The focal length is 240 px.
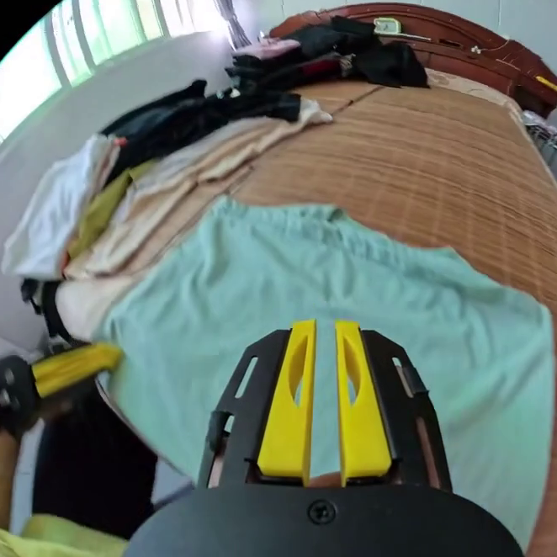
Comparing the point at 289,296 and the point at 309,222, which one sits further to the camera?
the point at 309,222

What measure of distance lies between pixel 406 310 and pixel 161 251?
42.4 centimetres

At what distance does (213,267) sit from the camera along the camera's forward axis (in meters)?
0.351

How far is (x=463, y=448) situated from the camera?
0.133 meters

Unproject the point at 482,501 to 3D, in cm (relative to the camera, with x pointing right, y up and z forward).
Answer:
(17.9, -19.5, 8.8)

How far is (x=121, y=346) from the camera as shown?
0.946 feet

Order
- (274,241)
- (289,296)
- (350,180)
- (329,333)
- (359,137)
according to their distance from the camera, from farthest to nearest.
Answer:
(359,137)
(350,180)
(274,241)
(289,296)
(329,333)

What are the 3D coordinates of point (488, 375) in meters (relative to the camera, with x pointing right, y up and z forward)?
(0.232, -0.097, 0.175)

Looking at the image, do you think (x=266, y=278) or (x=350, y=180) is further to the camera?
(x=350, y=180)

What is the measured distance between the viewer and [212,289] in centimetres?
32.6

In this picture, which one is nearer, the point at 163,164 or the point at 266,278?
the point at 266,278

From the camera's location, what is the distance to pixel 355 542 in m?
0.025

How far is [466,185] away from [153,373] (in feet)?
2.135

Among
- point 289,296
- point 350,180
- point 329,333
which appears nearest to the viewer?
point 329,333

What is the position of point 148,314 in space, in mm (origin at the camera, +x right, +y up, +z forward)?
(-185, -41, 311)

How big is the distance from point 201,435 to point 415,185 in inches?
21.03

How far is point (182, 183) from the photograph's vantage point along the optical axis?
559 mm

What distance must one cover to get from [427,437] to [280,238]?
337 millimetres

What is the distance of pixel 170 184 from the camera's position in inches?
21.73

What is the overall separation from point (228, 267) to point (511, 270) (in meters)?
0.444

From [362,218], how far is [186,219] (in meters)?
0.342

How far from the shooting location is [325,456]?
0.165 meters

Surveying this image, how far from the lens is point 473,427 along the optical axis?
0.144 metres
